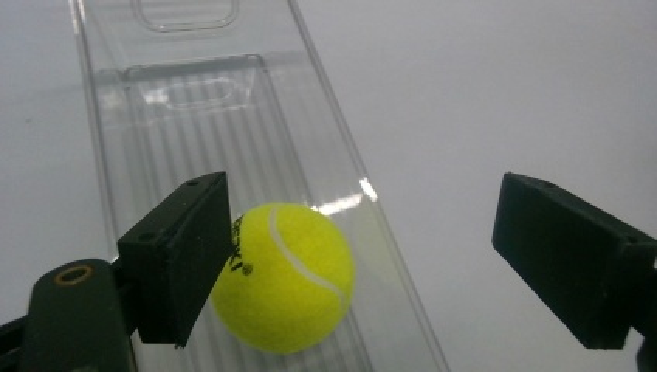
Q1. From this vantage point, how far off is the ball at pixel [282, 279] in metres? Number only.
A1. 0.141

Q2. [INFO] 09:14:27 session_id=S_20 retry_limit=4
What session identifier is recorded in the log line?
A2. The identifier is S_20.

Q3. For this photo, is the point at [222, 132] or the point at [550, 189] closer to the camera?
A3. point at [550, 189]

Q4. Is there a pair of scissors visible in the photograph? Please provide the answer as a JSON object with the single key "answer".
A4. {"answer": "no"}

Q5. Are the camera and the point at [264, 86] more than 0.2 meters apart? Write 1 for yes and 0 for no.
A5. 1

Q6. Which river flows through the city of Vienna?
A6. The Danube flows through Vienna.

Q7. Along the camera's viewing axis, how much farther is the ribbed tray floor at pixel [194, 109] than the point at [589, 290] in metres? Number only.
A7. 0.151

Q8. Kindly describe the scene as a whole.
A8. A transparent plastic tray with a ribbed base rests on a plain, pale surface and holds a bright yellow tennis ball. The ball bears a white curved seam and dark printed lettering. Two dark gripper jaws extend into view from the left and right.

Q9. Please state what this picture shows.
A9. The picture shows a yellow tennis ball in a clear plastic tray, with the dark jaws of a gripper on either side of the view.

